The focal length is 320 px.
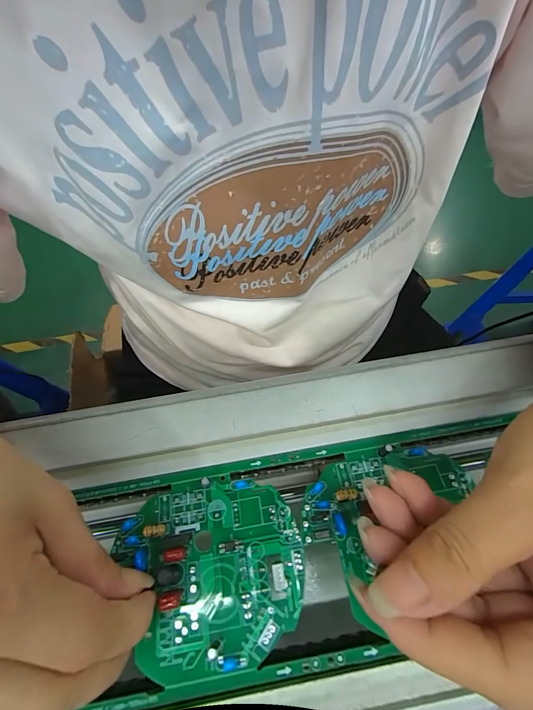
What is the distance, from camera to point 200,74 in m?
0.129

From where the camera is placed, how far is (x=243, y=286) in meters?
0.223

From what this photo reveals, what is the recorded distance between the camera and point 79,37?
123 millimetres

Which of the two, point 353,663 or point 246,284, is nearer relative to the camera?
point 353,663

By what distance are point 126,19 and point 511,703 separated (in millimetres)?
251

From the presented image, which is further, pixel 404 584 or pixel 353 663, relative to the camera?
pixel 353 663

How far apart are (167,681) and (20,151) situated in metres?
0.260

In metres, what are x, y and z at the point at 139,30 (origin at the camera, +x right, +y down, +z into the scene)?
(-0.050, -0.127, 0.125)

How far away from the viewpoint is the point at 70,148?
0.472 ft

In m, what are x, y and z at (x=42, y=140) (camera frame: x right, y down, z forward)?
(-0.106, -0.102, 0.152)

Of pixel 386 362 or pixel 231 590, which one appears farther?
pixel 386 362

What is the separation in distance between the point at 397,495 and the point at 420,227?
0.545 ft

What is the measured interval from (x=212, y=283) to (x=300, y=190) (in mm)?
82

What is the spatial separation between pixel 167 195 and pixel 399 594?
0.631ft

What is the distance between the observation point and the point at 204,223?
7.00 inches

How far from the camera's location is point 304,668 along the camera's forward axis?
0.142m

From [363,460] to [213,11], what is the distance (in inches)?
8.40

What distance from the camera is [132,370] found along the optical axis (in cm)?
40.7

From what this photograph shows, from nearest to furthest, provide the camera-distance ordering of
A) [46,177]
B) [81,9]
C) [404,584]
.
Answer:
[404,584] → [81,9] → [46,177]

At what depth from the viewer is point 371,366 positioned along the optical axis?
209 millimetres

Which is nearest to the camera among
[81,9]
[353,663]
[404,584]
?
[404,584]

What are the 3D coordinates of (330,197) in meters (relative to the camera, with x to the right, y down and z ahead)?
(0.034, -0.085, 0.173)

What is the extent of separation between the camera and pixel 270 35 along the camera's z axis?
0.408ft
